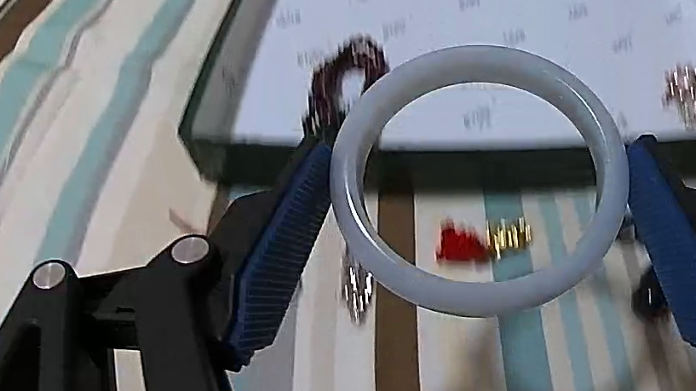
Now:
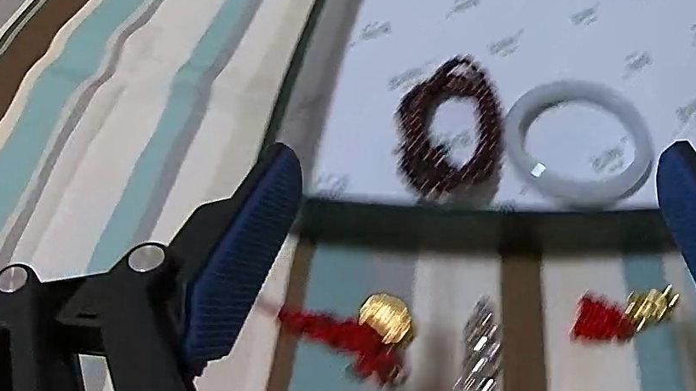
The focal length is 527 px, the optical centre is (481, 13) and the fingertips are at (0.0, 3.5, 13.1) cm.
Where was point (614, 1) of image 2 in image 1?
out of view
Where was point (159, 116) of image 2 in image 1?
[109, 96]
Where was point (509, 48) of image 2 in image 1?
[402, 30]
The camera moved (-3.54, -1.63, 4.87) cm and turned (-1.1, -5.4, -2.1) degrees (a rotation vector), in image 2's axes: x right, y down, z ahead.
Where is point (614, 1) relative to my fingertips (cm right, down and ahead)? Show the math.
Same point in image 1: out of view, so can't triangulate
Estimated depth ≈ 33.4 cm
Right of the camera ≈ 8.6 cm
Down from the camera ≈ -0.8 cm
From the fingertips = (right, down, depth) − fingertips = (8.6, -0.8, 33.4) − (0.0, 3.5, 13.1) = (8.6, -4.3, 20.3) cm
Would the fingertips close on that exact spot? no
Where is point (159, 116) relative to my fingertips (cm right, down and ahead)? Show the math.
Same point in image 1: (109, 96)
Lens distortion: significant, but it mostly cancels in the depth
Corrected for the turn = (109, 96) rotated by (1.1, 5.4, 2.1) degrees = (177, 69)
Parallax in y = 69 − 116 = -47 px
Pixels from centre = 69 − 13 = 56 px
Depth = (focal length × move down − pixels from centre × move ahead) / parallax = (527 × (-1.63) − 56 × 4.87) / (-47) = (-859.01 − 272.72) / (-47) = -1131.73 / (-47) = 24.1 cm
Right of the camera ≈ -17.3 cm
Down from the camera ≈ 5.5 cm
From the fingertips = (right, down, depth) − fingertips = (-17.3, 5.5, 24.1) − (0.0, 3.5, 13.1) = (-17.3, 2.0, 11.0) cm
Would the fingertips close on that exact spot? no
